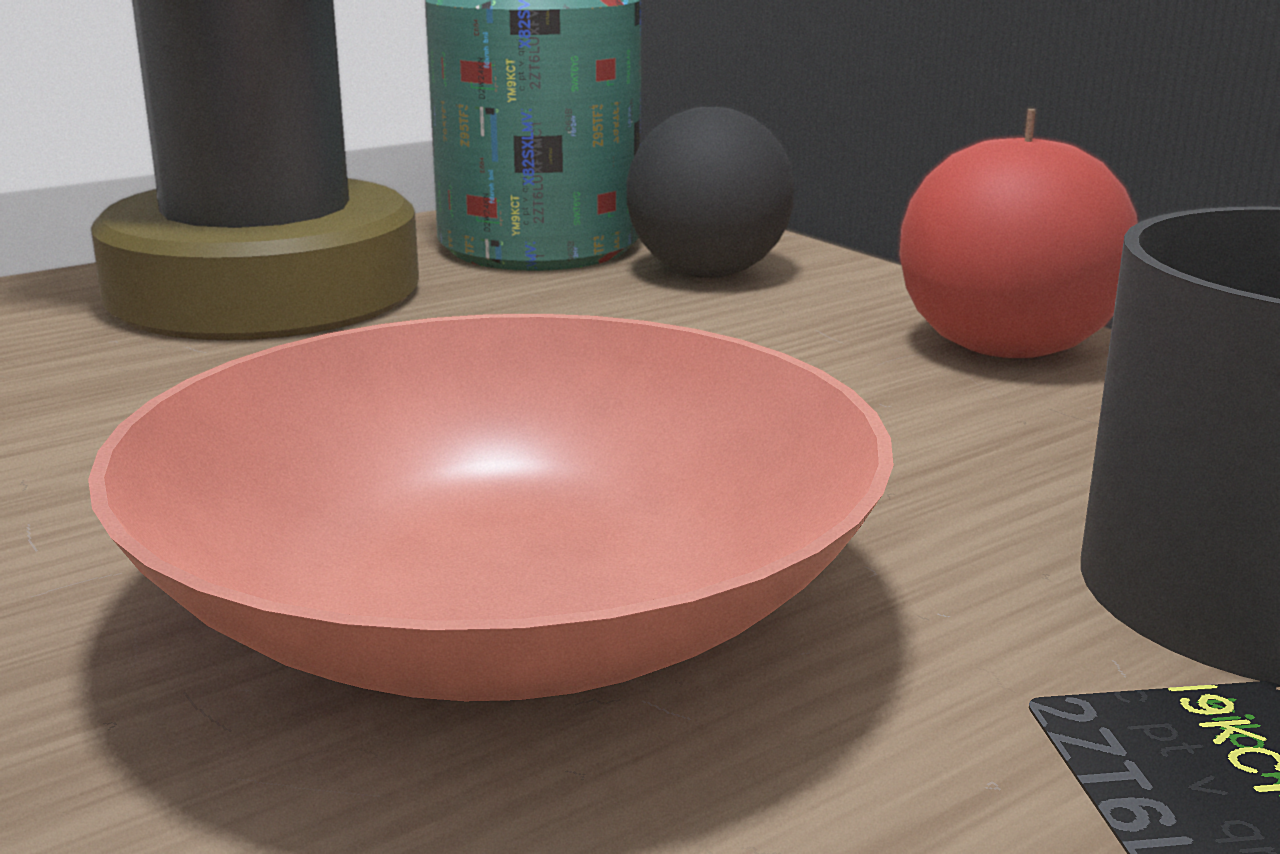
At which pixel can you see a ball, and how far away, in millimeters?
(710, 192), 521 millimeters

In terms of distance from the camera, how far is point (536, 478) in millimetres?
364

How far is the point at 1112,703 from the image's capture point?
0.28m

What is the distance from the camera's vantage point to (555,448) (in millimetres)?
369

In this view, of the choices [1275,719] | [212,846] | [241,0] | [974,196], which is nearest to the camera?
[212,846]

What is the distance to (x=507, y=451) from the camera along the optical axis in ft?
1.21

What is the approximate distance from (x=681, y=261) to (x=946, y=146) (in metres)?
3.16

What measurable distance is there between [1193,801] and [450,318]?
8.68 inches

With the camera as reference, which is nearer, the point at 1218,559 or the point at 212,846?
the point at 212,846

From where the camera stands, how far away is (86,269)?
572mm

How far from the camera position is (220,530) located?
0.31 m

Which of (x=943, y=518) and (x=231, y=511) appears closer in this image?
(x=231, y=511)

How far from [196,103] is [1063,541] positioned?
321mm

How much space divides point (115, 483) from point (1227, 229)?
0.849ft

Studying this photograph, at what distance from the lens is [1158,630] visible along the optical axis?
300 mm

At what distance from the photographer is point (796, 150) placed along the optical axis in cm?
400.9

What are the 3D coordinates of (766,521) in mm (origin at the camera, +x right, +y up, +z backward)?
(29, -22, -324)

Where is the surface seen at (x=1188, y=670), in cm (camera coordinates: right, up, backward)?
(11.5, -5.1, -29.2)
